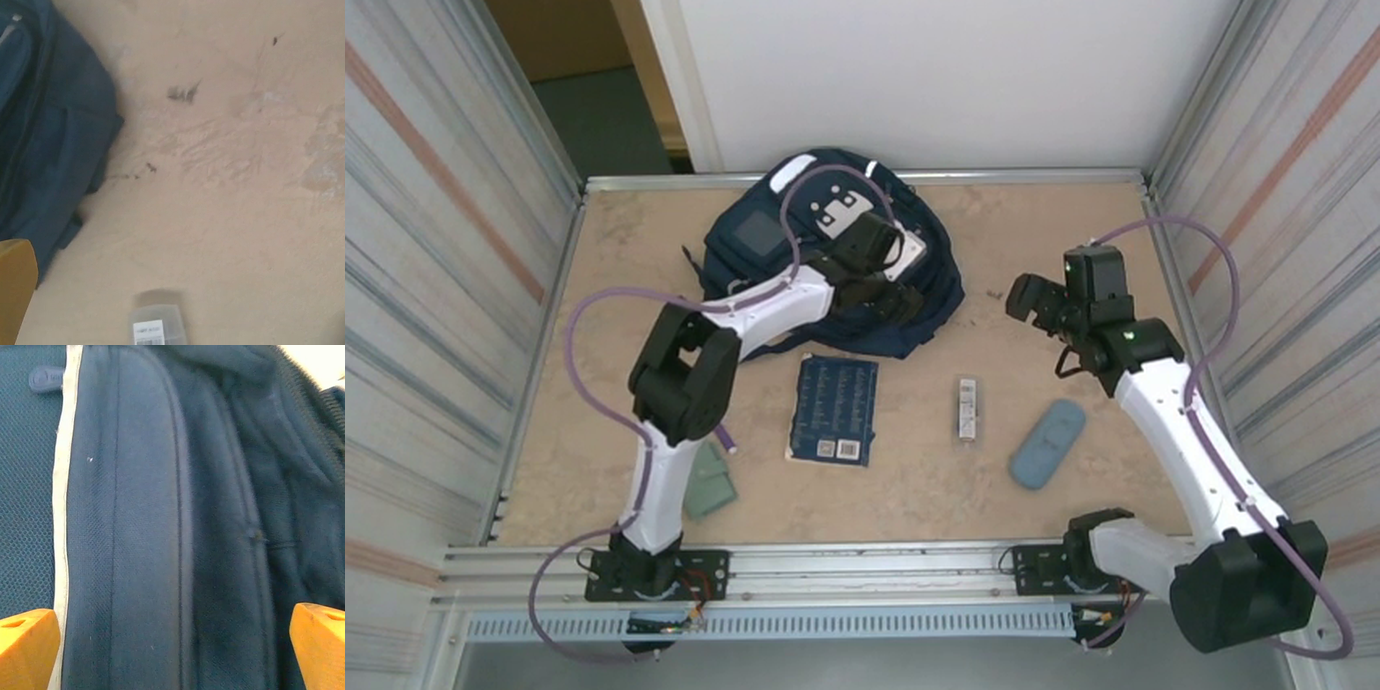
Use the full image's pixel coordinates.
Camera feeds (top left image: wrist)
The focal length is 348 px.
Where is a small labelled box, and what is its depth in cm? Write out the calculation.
Location: (159, 330)
Opposite edges: (130, 324), (182, 324)
Size in pixels = 182 − 130 = 52 px
Real size ≈ 4.1 cm
Depth = focal length × real size / size in pixels = 348 × 4.1 / 52 = 27.4 cm
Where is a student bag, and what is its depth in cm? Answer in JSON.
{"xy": [5, 107], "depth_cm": 30.0}
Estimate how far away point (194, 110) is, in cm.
32.1
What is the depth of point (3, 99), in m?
0.30
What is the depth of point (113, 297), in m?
0.29
